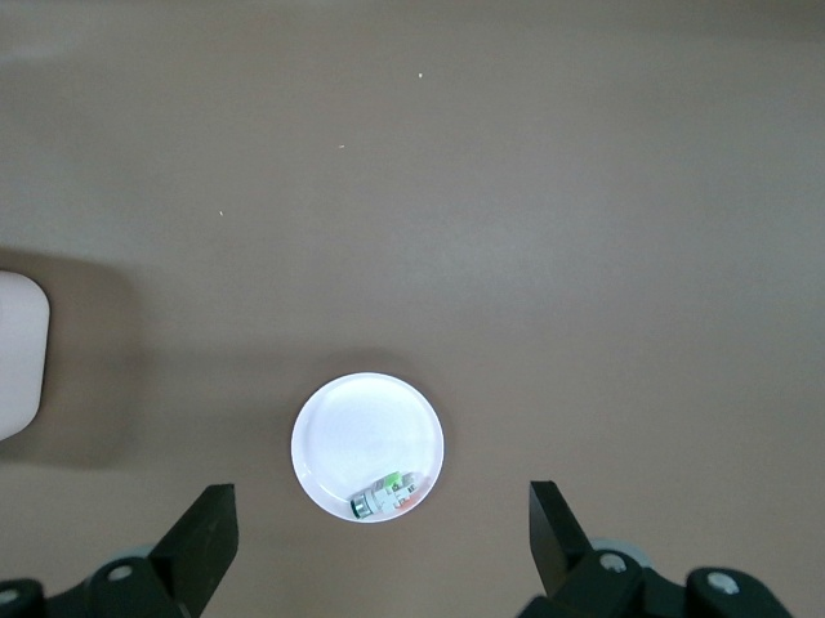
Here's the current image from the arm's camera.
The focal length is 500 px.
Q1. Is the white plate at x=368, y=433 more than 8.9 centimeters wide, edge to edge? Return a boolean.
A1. true

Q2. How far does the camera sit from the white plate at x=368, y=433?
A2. 61.7 centimeters

